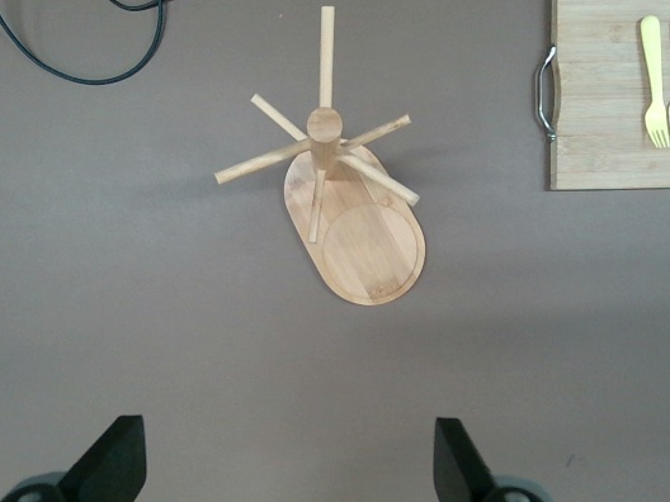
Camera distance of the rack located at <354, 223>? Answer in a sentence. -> The camera is 0.62 m from the rack located at <354, 223>.
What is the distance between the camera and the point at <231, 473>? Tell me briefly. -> Roughly 0.64 m from the viewpoint.
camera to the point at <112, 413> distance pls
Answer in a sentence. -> The point at <112, 413> sits about 0.63 m away.
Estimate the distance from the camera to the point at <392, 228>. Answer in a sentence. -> The point at <392, 228> sits about 0.62 m away.
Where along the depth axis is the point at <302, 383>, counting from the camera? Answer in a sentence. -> That's 0.64 m.
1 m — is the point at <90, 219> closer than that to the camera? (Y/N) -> Y.
